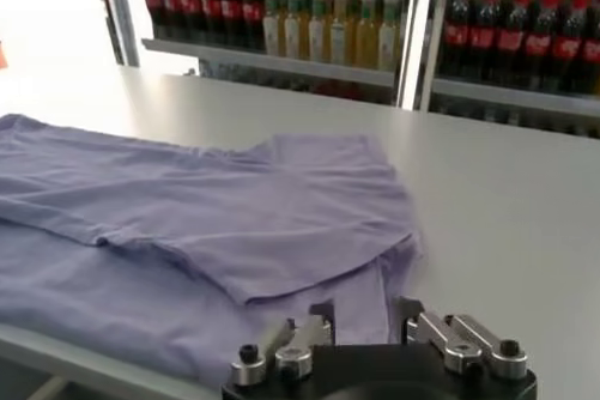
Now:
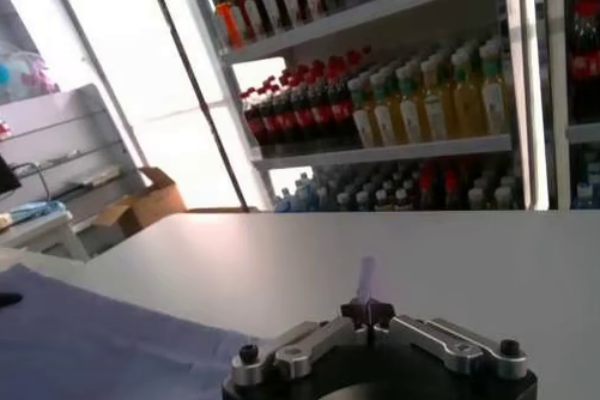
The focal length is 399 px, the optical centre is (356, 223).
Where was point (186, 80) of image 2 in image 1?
out of view
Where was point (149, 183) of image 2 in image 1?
out of view
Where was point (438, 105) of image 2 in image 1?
[342, 33]
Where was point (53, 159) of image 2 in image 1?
out of view
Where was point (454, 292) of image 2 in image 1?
[360, 140]
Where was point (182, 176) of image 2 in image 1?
[11, 37]
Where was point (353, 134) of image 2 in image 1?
[259, 39]
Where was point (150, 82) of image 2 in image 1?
out of view
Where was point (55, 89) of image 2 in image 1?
out of view
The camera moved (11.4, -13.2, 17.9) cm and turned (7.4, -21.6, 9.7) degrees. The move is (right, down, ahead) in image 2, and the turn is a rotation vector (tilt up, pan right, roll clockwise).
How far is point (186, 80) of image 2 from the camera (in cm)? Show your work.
Same point in image 1: out of view, so can't triangulate
Depth by eye ≈ 234.1 cm
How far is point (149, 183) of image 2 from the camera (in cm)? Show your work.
Same point in image 1: out of view, so can't triangulate
Depth by eye ≈ 313.5 cm
